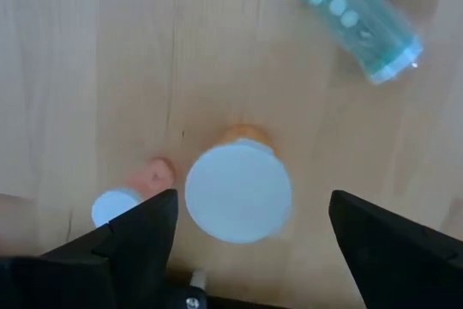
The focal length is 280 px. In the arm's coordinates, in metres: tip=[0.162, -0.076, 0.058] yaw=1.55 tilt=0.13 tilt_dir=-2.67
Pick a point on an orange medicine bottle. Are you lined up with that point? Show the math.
Orange medicine bottle: pixel (237, 190)
Going straight down, the gripper lands at: (254, 198)
Error right in the image ≈ -0.007 m
Error up in the image ≈ 0.004 m
Image right, in the arm's axes = (cos(yaw), sin(yaw)) = (cos(1.55), sin(1.55)) = (0.021, 1.000)
Image up, in the arm's axes = (-sin(yaw), cos(yaw)) = (-1.000, 0.021)
Move = error right × image right + error up × image up = -0.007 × (0.021, 1.000) + 0.004 × (-1.000, 0.021) = (-0.004, -0.007) m
Target = tip + move = (0.162, -0.076) + (-0.004, -0.007) = (0.158, -0.083) m
Length of the move = √((-0.004)² + (-0.007)²) = 0.008 m
Lined up (within 0.02 m)? 0.008 < 0.02, so yes
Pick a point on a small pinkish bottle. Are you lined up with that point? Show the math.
Small pinkish bottle: pixel (123, 202)
Going straight down, the gripper lands at: (254, 198)
Error right in the image ≈ -0.060 m
Error up in the image ≈ -0.005 m
Image right, in the arm's axes = (cos(yaw), sin(yaw)) = (cos(1.55), sin(1.55)) = (0.021, 1.000)
Image up, in the arm's axes = (-sin(yaw), cos(yaw)) = (-1.000, 0.021)
Move = error right × image right + error up × image up = -0.060 × (0.021, 1.000) + (-0.005) × (-1.000, 0.021) = (0.004, -0.060) m
Target = tip + move = (0.162, -0.076) + (0.004, -0.060) = (0.166, -0.136) m
Length of the move = √(0.004² + (-0.060)²) = 0.060 m
Lined up (within 0.02 m)? 0.060 ≥ 0.02, so no
